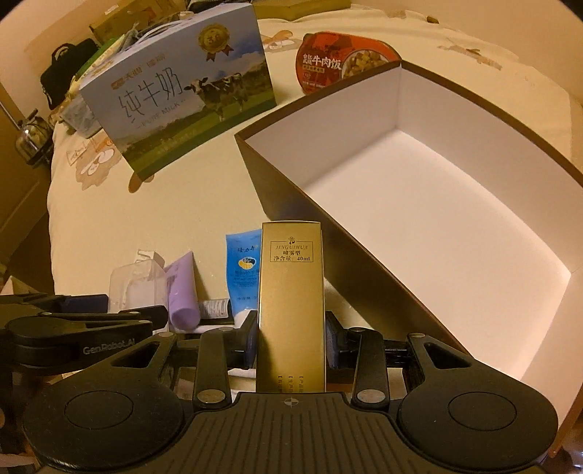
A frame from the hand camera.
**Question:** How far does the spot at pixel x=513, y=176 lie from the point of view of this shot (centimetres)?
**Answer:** ~23.1 cm.

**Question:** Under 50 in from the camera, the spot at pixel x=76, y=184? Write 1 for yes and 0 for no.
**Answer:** 1

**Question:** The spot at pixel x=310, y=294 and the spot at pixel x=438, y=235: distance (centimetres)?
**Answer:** ~21.2 cm.

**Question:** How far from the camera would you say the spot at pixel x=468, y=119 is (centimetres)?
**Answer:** ~24.1 cm.

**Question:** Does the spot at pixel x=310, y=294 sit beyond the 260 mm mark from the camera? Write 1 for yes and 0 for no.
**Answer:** 0

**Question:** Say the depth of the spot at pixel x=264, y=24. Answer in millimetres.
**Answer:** ~768 mm.

